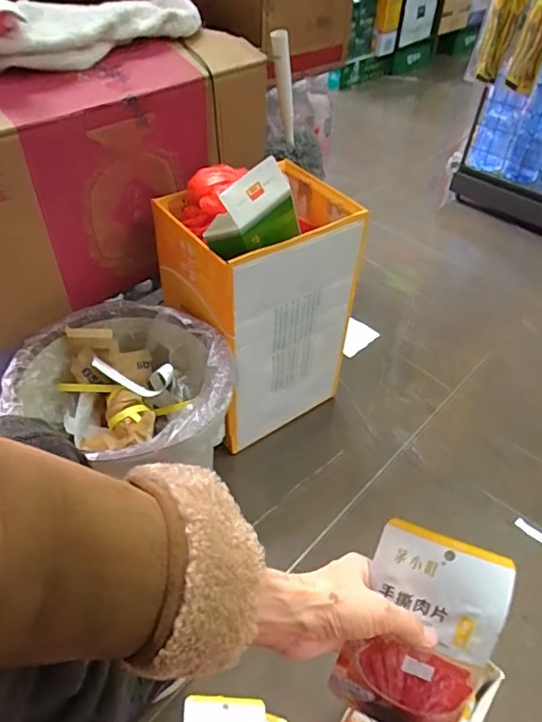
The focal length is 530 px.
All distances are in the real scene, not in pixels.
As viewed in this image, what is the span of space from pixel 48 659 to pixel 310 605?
6.28 inches

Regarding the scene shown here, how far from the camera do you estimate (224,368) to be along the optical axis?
67.3cm

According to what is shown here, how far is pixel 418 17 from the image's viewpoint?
1886 millimetres

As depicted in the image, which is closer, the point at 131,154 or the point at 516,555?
the point at 131,154

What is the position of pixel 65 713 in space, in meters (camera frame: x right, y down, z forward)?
(-0.185, 0.316, 0.476)

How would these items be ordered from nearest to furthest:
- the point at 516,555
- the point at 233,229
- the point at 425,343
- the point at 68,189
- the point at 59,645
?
1. the point at 59,645
2. the point at 233,229
3. the point at 68,189
4. the point at 516,555
5. the point at 425,343

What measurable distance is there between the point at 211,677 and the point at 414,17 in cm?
211.5

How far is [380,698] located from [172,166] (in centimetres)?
70.9

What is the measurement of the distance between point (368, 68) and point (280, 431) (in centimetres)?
155.7

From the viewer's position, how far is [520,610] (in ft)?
2.541

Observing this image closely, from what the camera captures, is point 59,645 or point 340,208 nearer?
point 59,645

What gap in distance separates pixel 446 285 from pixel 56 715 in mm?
1261

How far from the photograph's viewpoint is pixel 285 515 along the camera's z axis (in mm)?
840

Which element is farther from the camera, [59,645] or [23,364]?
[23,364]

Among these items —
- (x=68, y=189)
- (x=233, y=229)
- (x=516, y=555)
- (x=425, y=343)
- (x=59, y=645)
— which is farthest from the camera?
(x=425, y=343)

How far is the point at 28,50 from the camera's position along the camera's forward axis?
1.995 feet

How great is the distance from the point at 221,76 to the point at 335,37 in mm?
297

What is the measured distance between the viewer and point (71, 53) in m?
0.646

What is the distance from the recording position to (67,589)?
0.881 feet

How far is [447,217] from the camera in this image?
145.8cm

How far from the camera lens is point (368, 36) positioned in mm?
1830

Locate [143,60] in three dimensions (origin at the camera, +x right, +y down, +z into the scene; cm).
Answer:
(-17.3, -40.7, 70.7)

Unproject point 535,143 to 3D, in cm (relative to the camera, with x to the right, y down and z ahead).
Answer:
(64.7, -53.3, 128.2)
